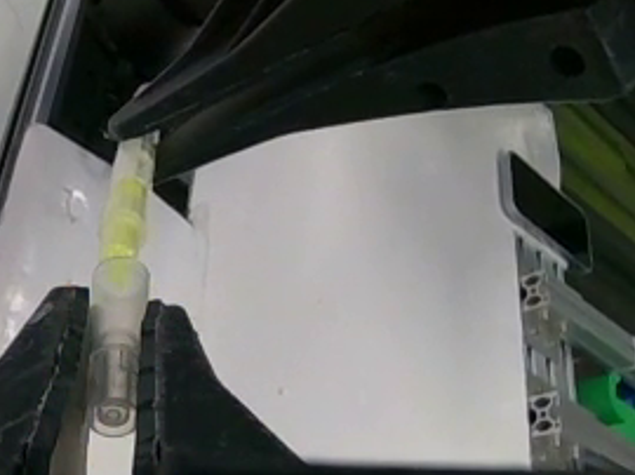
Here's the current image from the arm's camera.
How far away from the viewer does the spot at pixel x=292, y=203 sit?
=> 67.9 cm.
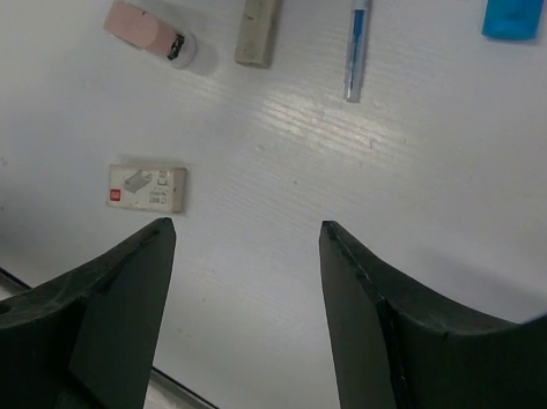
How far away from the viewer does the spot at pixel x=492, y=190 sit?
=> 24.5 cm.
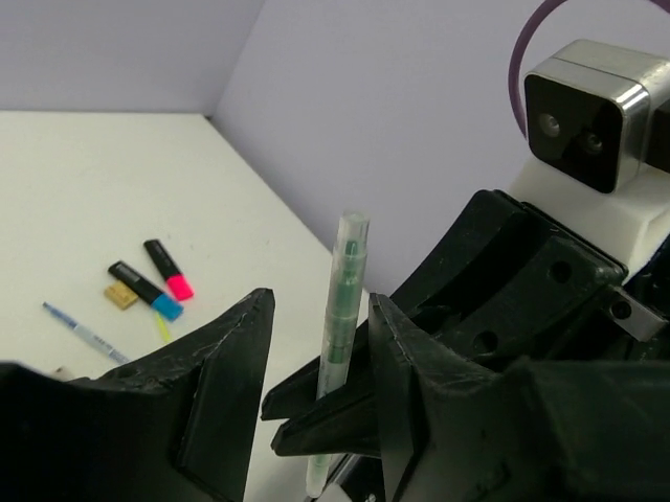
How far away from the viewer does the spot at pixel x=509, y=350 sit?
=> 13.6 cm.
